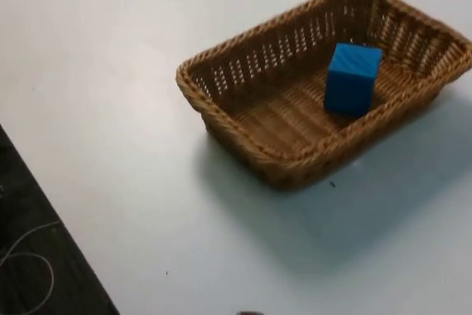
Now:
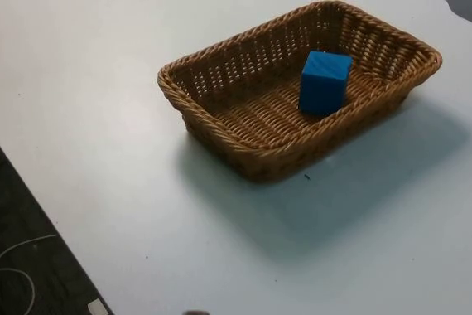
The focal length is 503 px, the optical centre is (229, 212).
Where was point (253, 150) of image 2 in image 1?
[278, 161]
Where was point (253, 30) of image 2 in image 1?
[276, 19]
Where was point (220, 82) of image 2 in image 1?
[241, 77]
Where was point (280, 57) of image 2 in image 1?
[304, 48]
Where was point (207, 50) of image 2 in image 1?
[227, 43]
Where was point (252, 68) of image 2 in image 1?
[274, 60]
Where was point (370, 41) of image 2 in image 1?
[401, 30]
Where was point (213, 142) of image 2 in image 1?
[233, 147]
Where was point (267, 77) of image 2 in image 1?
[290, 70]
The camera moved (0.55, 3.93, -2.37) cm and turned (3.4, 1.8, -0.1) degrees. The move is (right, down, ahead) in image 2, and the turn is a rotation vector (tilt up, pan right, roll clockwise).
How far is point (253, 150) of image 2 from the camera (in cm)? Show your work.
Match in image 1: (278, 161)
Lens distortion: small
Without the rotation = (278, 161) rotated by (-3.4, -1.8, 0.1) degrees = (262, 191)
Parallax in y = 191 - 150 = 41 px
Pixels from centre = 191 - 212 = -21 px
Depth = (focal length * move down - pixels from centre * move ahead) / parallax = (503 * 3.93 - (-21) * (-2.37)) / 41 = (1976.79 - 49.77) / 41 = 1927.02 / 41 = 47.0 cm
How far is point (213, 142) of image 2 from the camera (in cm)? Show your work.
Match in image 1: (233, 147)
Lens distortion: small
Without the rotation = (233, 147) rotated by (-3.4, -1.8, 0.1) degrees = (217, 177)
Parallax in y = 177 - 142 = 35 px
Pixels from centre = 177 - 212 = -35 px
Depth = (focal length * move down - pixels from centre * move ahead) / parallax = (503 * 3.93 - (-35) * (-2.37)) / 35 = (1976.79 - 82.95) / 35 = 1893.84 / 35 = 54.1 cm
